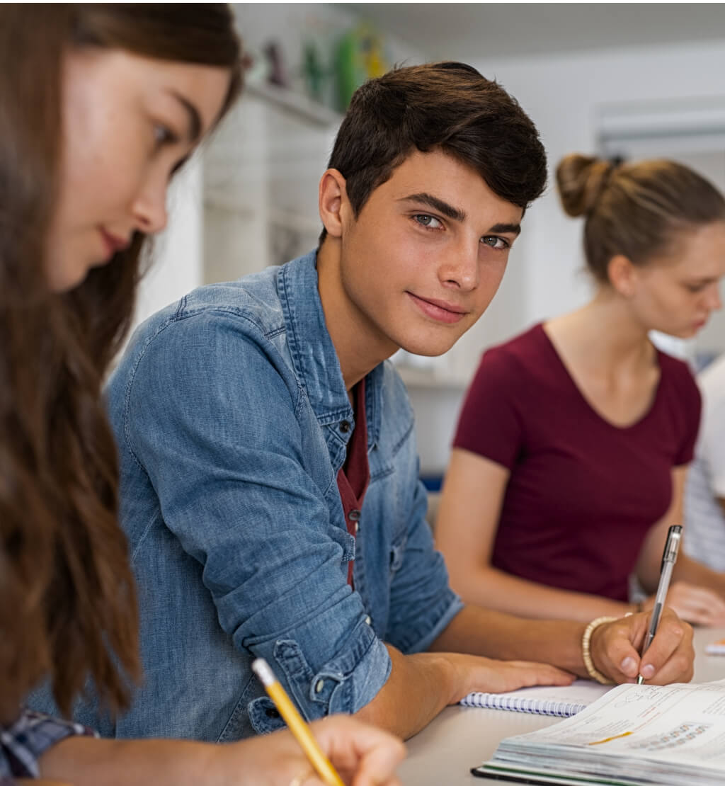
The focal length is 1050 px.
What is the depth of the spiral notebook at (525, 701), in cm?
104.7
